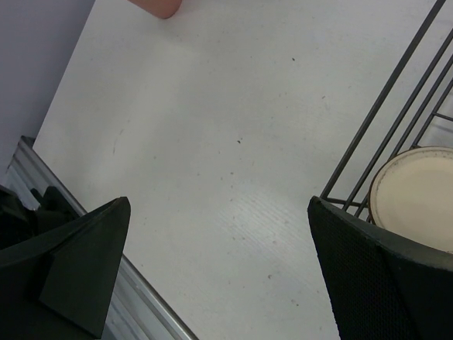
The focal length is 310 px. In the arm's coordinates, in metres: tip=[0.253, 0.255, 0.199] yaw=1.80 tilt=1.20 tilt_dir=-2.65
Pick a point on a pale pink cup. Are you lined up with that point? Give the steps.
Pale pink cup: pixel (161, 2)
Going straight down, the gripper lands at: (324, 215)
Error right in the picture ~ -0.197 m
Error up in the picture ~ 0.311 m
Picture right, in the arm's axes = (cos(yaw), sin(yaw)) = (cos(1.80), sin(1.80)) = (-0.227, 0.974)
Picture up, in the arm's axes = (-sin(yaw), cos(yaw)) = (-0.974, -0.227)
Move = error right * picture right + error up * picture up = -0.197 * (-0.227, 0.974) + 0.311 * (-0.974, -0.227) = (-0.258, -0.262) m
New position = tip + move = (0.253, 0.255) + (-0.258, -0.262) = (-0.005, -0.007) m
Distance to move = sqrt((-0.258)**2 + (-0.262)**2) = 0.368 m
Lined up (within 0.02 m)? 0.368 >= 0.02, so no
